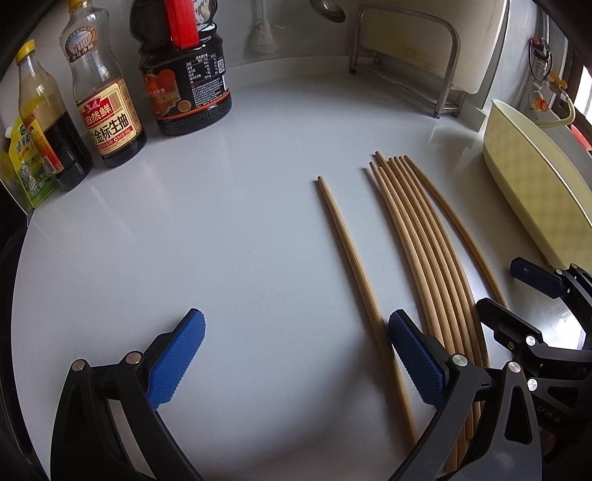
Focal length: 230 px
Prompt: How much distance separates the camera from the white counter located at column 229, row 229? (in centimeters) A rough figure will do.
Response: 15 cm.

Prompt: What distance is the spot at pixel column 164, row 117 from the camera at? (in centimeters) A rough figure will do.
Response: 20 cm.

Prompt: depth check: the spot at pixel column 173, row 95 vs the spot at pixel column 389, row 228, which is farther
Response: The spot at pixel column 173, row 95.

